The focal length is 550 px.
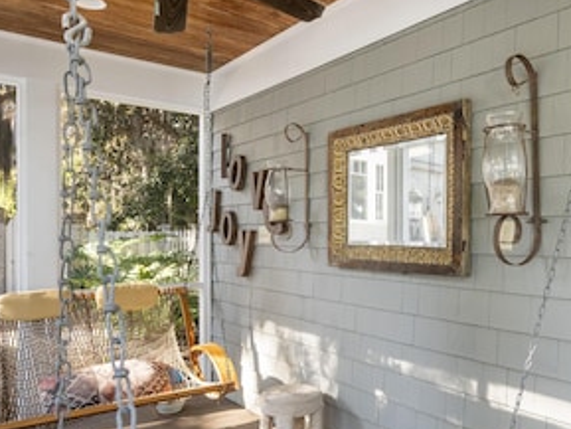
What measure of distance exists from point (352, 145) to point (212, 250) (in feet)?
6.87

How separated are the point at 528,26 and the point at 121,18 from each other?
9.22 ft

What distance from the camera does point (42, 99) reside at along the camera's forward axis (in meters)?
4.55

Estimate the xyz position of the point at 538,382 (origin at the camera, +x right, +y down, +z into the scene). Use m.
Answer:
(1.10, 0.73, 2.18)

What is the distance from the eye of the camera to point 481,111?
99.6 inches

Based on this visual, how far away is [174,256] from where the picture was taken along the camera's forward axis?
6189 mm

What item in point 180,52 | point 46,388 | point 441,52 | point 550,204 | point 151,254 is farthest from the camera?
point 151,254

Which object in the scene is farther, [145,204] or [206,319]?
[145,204]

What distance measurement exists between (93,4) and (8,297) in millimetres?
1841

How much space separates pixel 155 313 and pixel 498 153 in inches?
145

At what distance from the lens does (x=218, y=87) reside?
5044 millimetres

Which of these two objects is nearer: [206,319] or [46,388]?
[46,388]

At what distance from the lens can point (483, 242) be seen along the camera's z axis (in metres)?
2.49

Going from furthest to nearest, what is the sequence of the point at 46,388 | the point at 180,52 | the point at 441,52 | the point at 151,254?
the point at 151,254
the point at 180,52
the point at 46,388
the point at 441,52

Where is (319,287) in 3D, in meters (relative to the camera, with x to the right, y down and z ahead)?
(0.25, 0.49, 3.64)

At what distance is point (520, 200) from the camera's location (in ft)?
7.07

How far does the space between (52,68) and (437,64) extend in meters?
3.13

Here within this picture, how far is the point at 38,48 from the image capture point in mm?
4566

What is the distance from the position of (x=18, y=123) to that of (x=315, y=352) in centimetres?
281

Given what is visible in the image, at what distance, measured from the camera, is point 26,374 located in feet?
12.4

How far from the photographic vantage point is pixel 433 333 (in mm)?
2749

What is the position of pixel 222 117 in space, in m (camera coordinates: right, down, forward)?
(-0.50, -0.83, 4.95)

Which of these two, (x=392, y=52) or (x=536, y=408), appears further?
(x=392, y=52)
